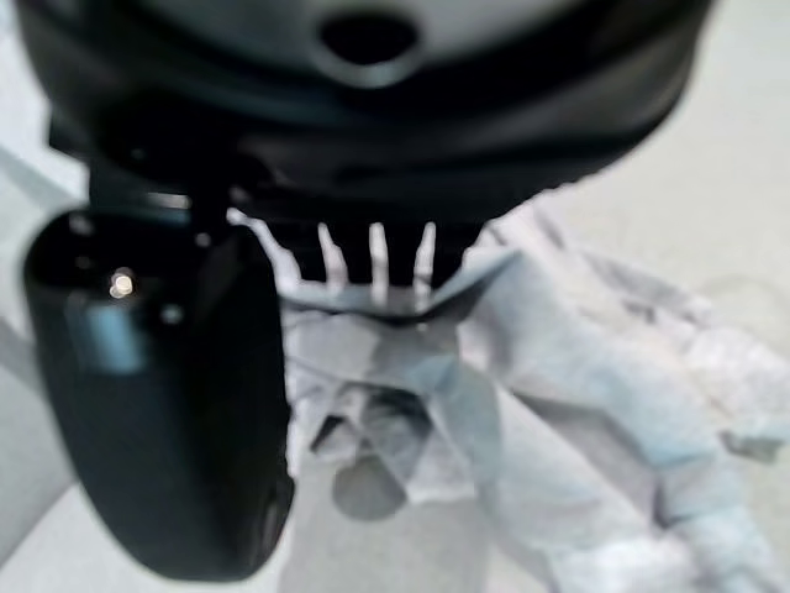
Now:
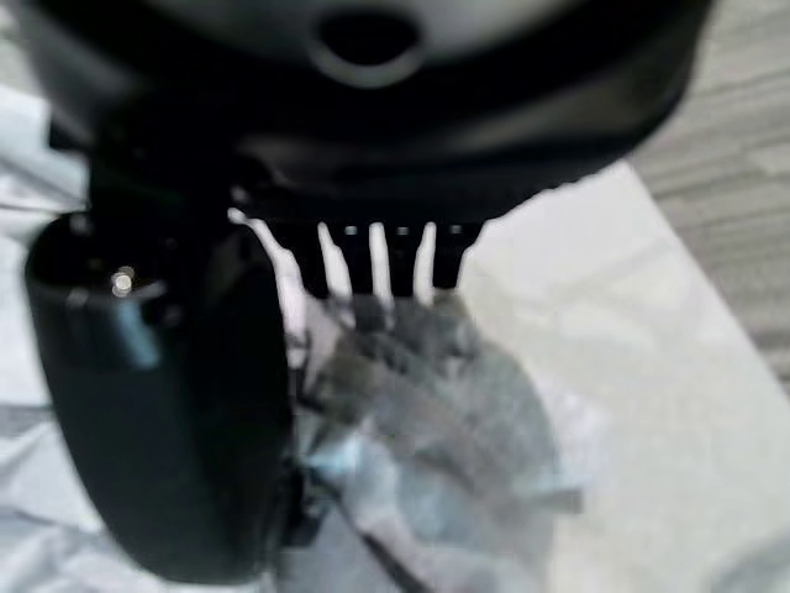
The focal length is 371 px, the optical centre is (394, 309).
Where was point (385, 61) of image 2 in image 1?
on the gripper
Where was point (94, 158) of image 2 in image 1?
on the gripper
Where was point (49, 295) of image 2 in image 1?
on the gripper
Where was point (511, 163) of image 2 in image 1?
on the gripper
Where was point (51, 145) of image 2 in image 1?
on the gripper
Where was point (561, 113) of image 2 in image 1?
on the gripper
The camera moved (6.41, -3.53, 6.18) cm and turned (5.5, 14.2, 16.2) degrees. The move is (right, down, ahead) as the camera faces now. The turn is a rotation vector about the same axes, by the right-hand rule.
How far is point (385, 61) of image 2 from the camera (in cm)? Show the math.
Match in image 1: it moves with the camera, so can't triangulate
Depth by eye: about 4.3 cm
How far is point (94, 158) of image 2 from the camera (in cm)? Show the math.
Match in image 1: it moves with the camera, so can't triangulate
Depth by eye: about 5.2 cm
